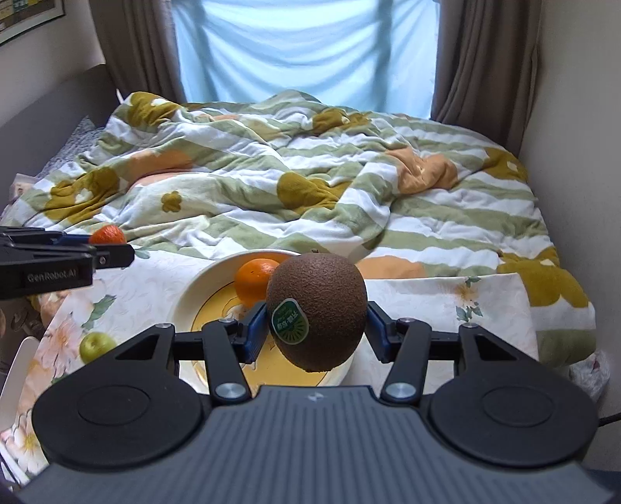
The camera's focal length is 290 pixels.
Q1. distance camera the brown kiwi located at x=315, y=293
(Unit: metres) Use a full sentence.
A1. Seen from the camera, the brown kiwi located at x=315, y=293 lies at a depth of 0.115 metres.

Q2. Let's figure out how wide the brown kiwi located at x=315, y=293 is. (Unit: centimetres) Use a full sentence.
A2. The brown kiwi located at x=315, y=293 measures 4.2 centimetres across.

